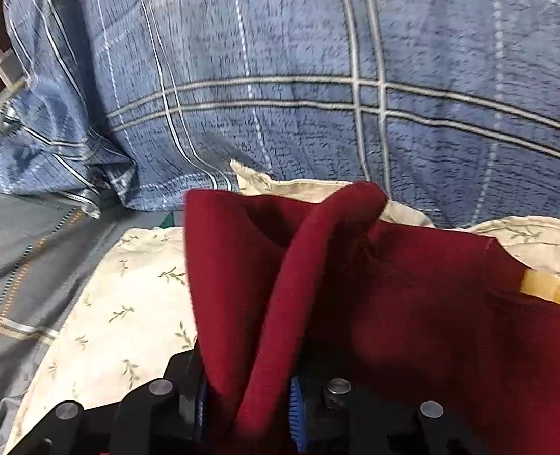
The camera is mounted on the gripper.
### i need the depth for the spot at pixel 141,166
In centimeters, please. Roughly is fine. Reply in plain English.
It's roughly 31 cm from the lens.

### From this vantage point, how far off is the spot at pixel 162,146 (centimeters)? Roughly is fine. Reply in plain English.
Somewhere near 28 cm.

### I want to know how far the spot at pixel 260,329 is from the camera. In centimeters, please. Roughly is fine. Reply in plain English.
That's 9 cm.

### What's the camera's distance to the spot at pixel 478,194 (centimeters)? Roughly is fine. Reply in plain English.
Around 18 cm.

